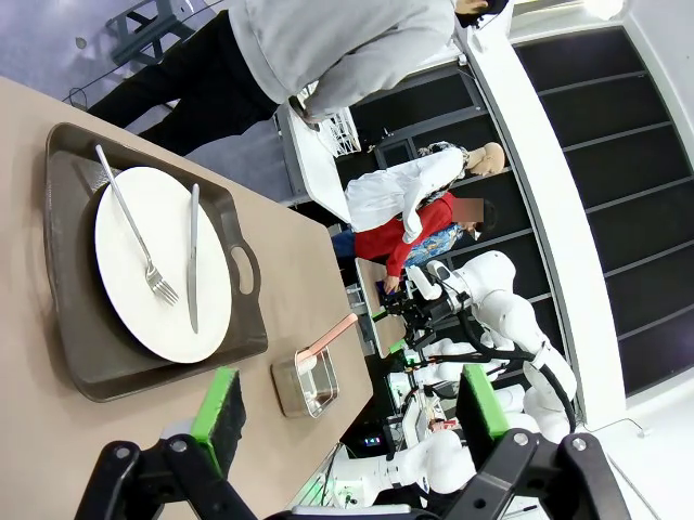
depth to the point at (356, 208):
2.0 meters
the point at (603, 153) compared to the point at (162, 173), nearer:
the point at (162, 173)
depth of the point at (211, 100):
1.0 meters
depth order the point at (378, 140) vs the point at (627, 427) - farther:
the point at (378, 140)
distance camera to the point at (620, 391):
3.6 meters
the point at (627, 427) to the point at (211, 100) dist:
4.6 meters
